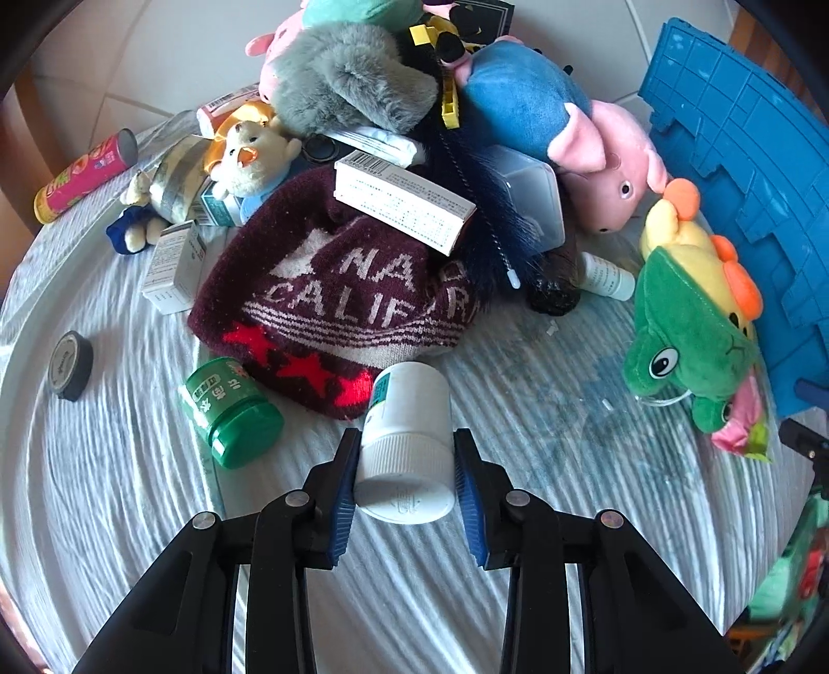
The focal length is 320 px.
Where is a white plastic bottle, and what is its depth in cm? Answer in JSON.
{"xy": [404, 483], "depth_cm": 9.0}
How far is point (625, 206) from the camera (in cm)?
20.0
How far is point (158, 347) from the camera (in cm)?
17.4
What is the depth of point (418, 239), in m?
0.158
